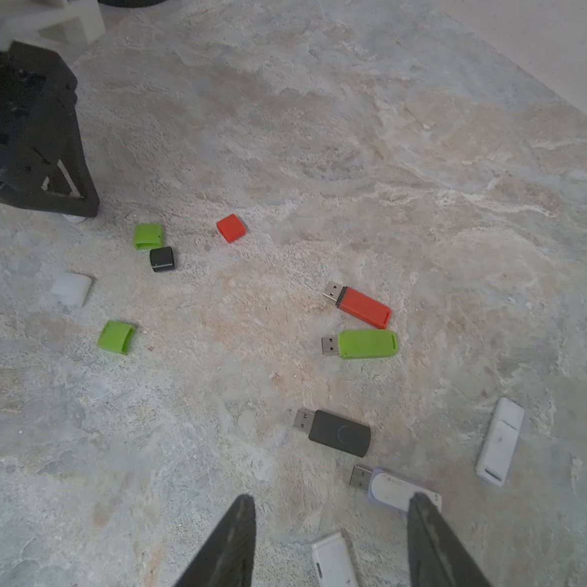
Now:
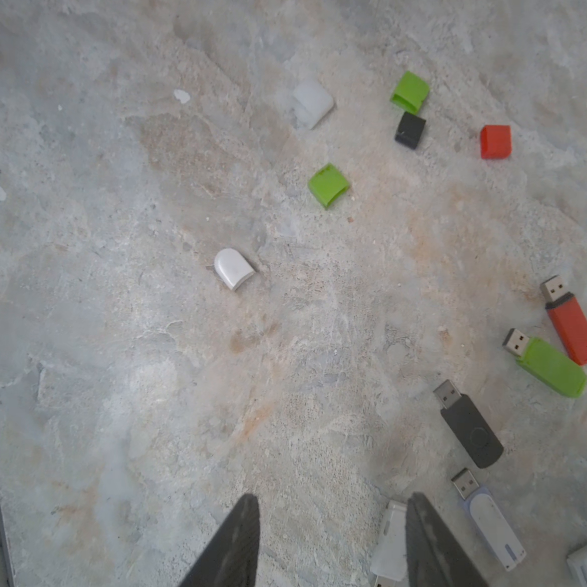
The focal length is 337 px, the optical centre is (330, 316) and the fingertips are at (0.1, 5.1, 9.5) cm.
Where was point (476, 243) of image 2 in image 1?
[260, 299]
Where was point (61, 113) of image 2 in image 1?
out of view
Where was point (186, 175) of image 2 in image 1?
out of view
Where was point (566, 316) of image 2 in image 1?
[353, 304]
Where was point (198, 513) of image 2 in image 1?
out of view
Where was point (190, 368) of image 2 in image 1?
[63, 574]
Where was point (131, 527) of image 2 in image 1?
out of view
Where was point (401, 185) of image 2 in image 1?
[179, 298]
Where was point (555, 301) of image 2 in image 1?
[338, 299]
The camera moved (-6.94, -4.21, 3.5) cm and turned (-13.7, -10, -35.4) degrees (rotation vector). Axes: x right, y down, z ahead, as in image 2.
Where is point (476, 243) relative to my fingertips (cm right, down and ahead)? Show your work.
Same point in image 1: (260, 299)
Lens distortion: small
Without the rotation = (260, 299) rotated by (13.7, 10, 35.4) degrees = (363, 200)
Parallax in x = 363 − 476 = -113 px
Pixels from centre = 363 − 330 = 33 px
Depth = (focal length × move right − pixels from centre × move ahead) / parallax = (337 × (-6.94) − 33 × 3.5) / (-113) = (-2338.78 − 115.5) / (-113) = -2454.28 / (-113) = 21.7 cm
Right of the camera ≈ 9.4 cm
Down from the camera ≈ -4.4 cm
Offset = (right, down, depth) − fingertips = (9.4, -4.4, 21.7) − (0.1, 5.1, 9.5) = (9.3, -9.5, 12.2) cm
Would the fingertips close on that exact spot? no
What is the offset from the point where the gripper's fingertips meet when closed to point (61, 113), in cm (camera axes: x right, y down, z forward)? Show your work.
Same point in image 1: out of view, so can't triangulate
Estimated depth ≈ 19.4 cm
Right of the camera ≈ -15.5 cm
Down from the camera ≈ -10.9 cm
Offset = (right, down, depth) − fingertips = (-15.5, -10.9, 19.4) − (0.1, 5.1, 9.5) = (-15.6, -16.0, 9.9) cm
Would the fingertips close on that exact spot? no
